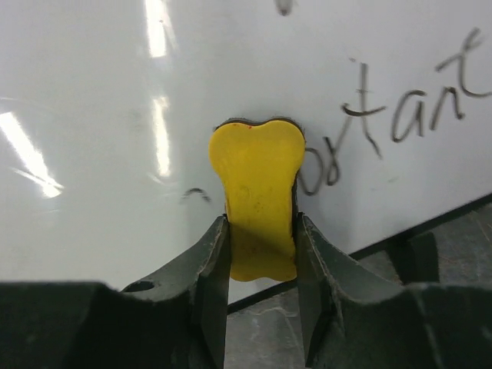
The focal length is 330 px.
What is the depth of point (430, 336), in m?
0.032
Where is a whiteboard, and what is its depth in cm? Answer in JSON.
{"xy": [98, 115], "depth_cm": 12.0}
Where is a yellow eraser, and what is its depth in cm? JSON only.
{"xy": [259, 184], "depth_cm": 13.0}
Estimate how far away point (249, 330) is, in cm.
18.8
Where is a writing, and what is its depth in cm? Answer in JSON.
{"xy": [413, 108], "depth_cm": 13.5}
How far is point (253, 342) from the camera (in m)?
0.186
